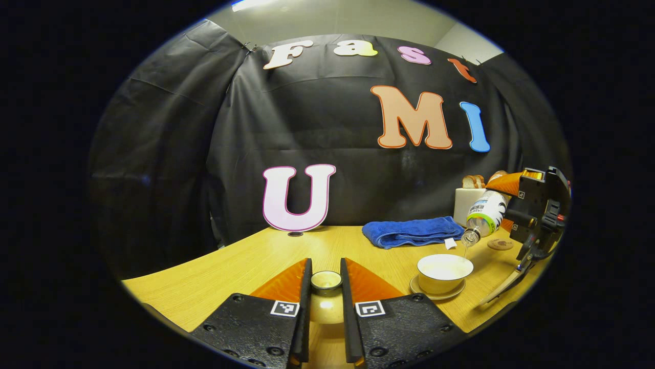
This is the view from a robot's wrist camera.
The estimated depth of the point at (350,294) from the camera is 3.0 inches.
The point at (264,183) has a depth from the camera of 30.6 inches.
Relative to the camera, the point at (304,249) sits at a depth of 18.3 inches.
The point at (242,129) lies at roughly 30.5 inches from the camera.
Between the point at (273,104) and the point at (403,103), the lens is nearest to the point at (403,103).
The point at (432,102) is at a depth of 25.3 inches.
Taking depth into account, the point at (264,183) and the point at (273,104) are 20.1 inches apart.
